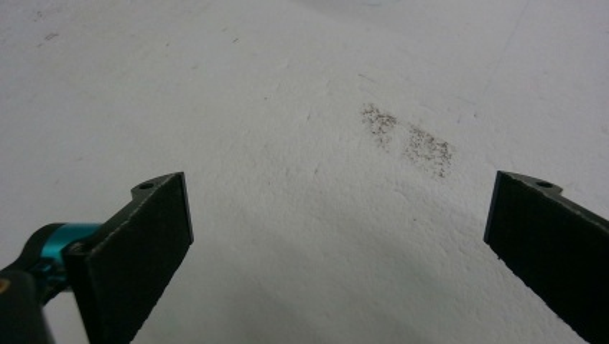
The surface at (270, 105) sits 6.7 in from the camera.
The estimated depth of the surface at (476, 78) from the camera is 6.9 in.
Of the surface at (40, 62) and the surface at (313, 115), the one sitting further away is the surface at (40, 62).
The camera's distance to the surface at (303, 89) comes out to 6.9 in.
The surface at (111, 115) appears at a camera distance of 6.7 in.
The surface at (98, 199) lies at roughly 5.7 in from the camera.
